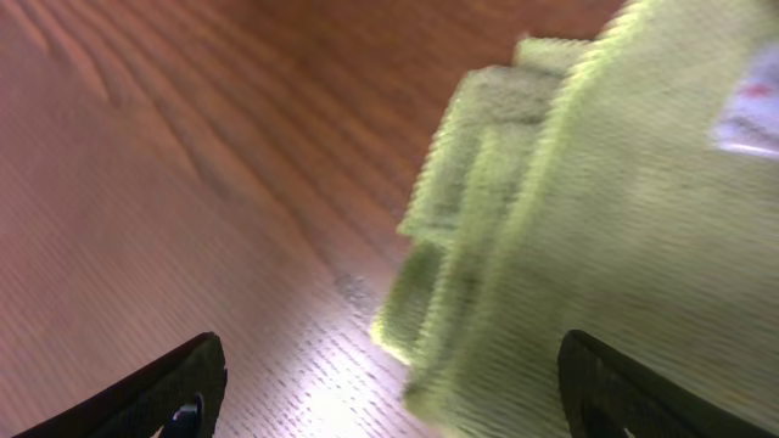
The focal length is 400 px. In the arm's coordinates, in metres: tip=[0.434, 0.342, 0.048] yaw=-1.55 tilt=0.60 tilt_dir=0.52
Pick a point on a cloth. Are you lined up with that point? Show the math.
Cloth: at (584, 245)
Going straight down, the gripper lands at: (433, 323)
Error right in the image ~ 0.051 m
Error up in the image ~ 0.029 m
Image right, in the arm's axes = (cos(yaw), sin(yaw)) = (cos(-1.55), sin(-1.55)) = (0.021, -1.000)
Image up, in the arm's axes = (-sin(yaw), cos(yaw)) = (1.000, 0.021)
Move = error right * image right + error up * image up = 0.051 * (0.021, -1.000) + 0.029 * (1.000, 0.021) = (0.030, -0.050) m
Target = tip + move = (0.434, 0.342) + (0.030, -0.050) = (0.464, 0.292) m
Length of the move = sqrt(0.030**2 + (-0.050)**2) = 0.058 m
Lined up (within 0.02 m)? 0.058 >= 0.02, so no
